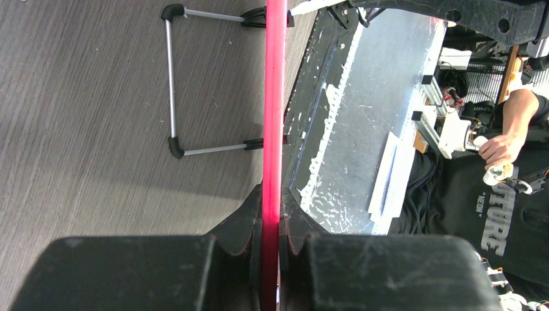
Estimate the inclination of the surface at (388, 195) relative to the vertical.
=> 87 deg
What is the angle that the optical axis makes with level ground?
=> 43 deg
